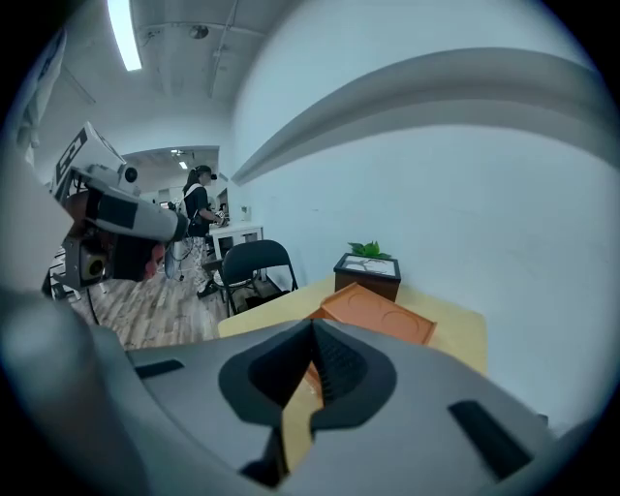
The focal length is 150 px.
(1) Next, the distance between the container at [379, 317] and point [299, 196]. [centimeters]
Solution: 92.4cm
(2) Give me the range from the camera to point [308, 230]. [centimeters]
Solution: 101.2cm
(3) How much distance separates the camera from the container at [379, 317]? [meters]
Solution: 0.306m
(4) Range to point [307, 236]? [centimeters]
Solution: 103.3cm
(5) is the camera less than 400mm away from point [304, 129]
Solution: no
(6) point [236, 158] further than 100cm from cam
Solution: yes
